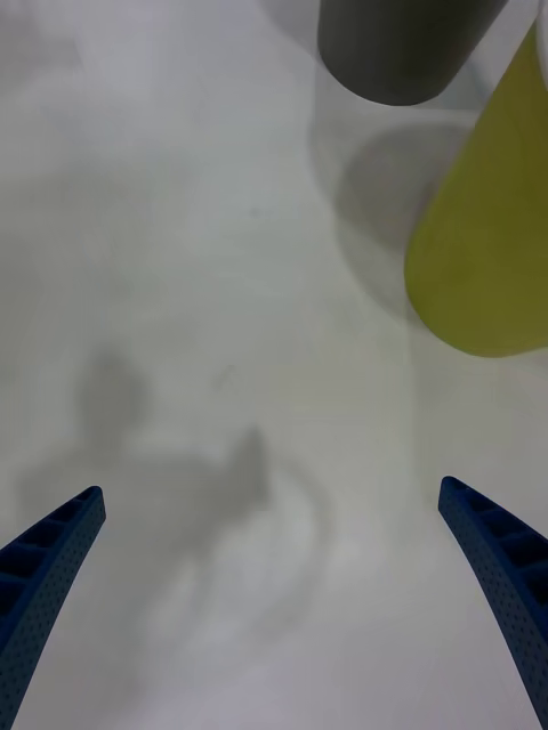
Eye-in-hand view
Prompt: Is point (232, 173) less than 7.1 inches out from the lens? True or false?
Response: False

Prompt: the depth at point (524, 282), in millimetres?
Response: 268 millimetres

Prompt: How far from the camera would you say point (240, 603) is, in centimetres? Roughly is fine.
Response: 33 centimetres

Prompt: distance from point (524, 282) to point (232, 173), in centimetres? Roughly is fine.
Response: 27 centimetres

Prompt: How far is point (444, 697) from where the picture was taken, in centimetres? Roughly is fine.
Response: 34 centimetres

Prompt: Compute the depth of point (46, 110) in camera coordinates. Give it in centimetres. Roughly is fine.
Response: 41 centimetres

